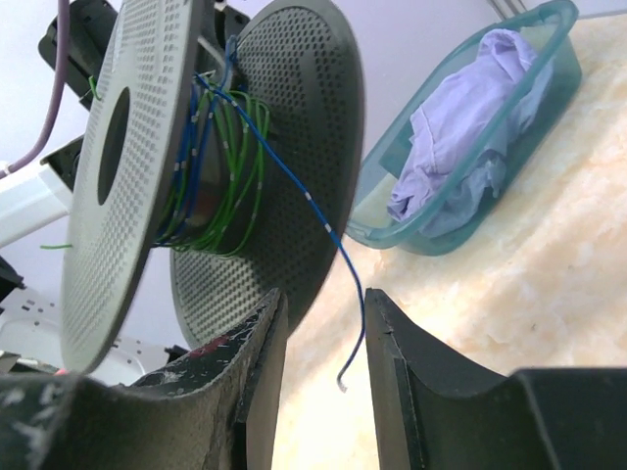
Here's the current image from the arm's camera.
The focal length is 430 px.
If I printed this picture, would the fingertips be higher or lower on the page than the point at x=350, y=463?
higher

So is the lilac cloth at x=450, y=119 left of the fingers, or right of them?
right

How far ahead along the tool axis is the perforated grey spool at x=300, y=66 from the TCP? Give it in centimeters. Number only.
10.5

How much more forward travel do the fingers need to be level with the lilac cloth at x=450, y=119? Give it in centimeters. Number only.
36.6

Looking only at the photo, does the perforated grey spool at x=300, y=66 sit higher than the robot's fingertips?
yes

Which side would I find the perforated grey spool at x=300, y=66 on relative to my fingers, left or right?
left

